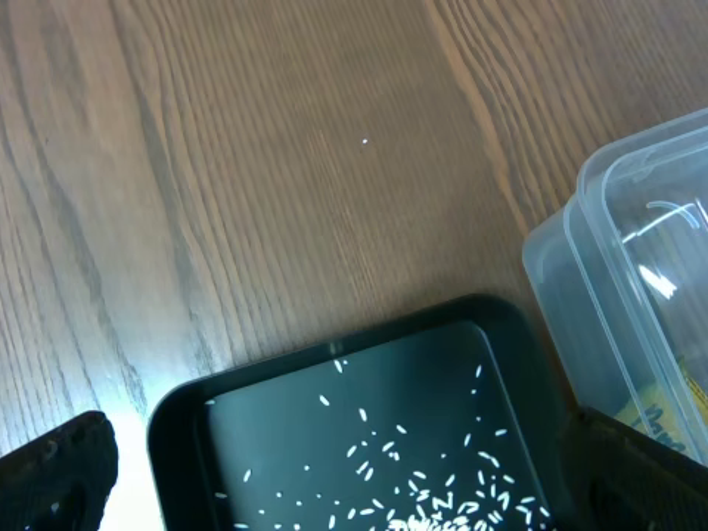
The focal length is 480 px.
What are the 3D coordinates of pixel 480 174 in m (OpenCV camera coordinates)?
(0.074, -0.054, 0.288)

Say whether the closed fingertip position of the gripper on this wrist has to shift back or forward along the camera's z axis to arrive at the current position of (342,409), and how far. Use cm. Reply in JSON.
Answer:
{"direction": "forward", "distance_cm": 16.3}

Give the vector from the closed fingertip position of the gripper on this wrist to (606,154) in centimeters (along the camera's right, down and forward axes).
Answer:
(10.2, -7.7, 9.3)

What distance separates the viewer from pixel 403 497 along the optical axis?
0.251 meters

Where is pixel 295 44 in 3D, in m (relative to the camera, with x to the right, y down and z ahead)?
(-0.037, -0.139, 0.300)

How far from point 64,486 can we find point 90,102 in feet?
0.901

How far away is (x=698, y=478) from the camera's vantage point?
0.213 feet

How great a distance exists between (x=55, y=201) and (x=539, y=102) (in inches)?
11.73

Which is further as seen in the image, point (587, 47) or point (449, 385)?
point (587, 47)

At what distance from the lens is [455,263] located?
0.277 m

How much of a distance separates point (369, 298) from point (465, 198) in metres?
0.082

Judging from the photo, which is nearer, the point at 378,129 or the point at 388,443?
the point at 388,443

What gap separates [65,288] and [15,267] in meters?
0.033

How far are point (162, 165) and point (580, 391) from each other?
0.268m

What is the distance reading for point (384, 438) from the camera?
0.256 meters

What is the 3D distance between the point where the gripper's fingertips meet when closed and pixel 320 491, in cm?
17.7

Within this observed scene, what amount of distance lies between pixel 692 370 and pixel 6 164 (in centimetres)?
41.3

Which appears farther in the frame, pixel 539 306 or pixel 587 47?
pixel 587 47

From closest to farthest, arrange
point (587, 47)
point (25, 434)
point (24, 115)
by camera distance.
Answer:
point (25, 434) < point (24, 115) < point (587, 47)

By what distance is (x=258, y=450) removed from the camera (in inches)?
9.94

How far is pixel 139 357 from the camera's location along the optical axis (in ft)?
0.854

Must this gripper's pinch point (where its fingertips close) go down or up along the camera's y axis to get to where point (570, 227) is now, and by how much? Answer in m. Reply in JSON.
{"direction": "up", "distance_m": 0.049}

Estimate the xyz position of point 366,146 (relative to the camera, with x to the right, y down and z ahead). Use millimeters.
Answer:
(7, -71, 289)

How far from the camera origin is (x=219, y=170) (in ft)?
0.927

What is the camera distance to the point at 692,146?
205 mm

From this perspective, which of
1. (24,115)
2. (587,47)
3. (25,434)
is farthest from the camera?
(587,47)

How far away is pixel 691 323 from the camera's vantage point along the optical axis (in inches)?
10.76
